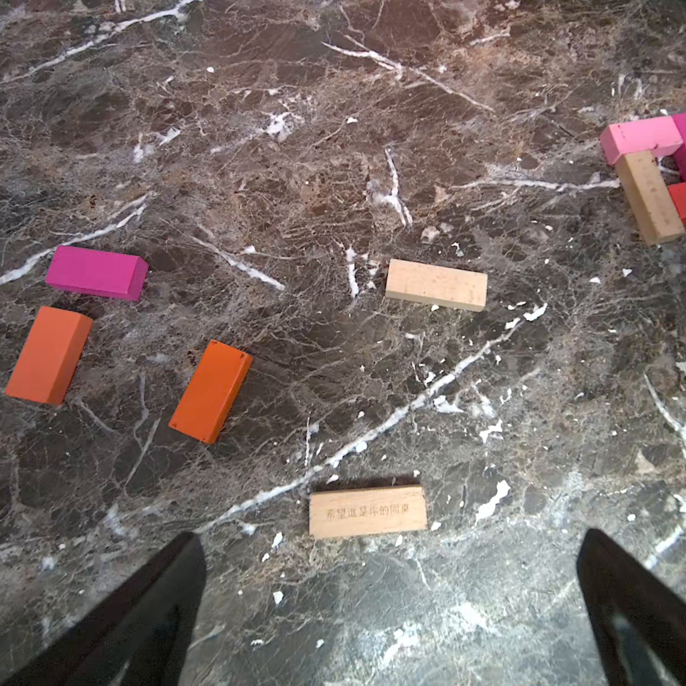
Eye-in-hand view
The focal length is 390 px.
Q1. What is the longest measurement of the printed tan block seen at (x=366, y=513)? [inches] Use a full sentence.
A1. The maximum extent of the printed tan block seen at (x=366, y=513) is roughly 3.0 in.

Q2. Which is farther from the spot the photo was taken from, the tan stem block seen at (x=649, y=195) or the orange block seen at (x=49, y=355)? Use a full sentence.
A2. Comparing the orange block seen at (x=49, y=355) and the tan stem block seen at (x=649, y=195), the more distant object is the tan stem block.

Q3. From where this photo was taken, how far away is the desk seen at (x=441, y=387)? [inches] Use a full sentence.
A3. In this image, the depth of the desk is roughly 11.1 in.

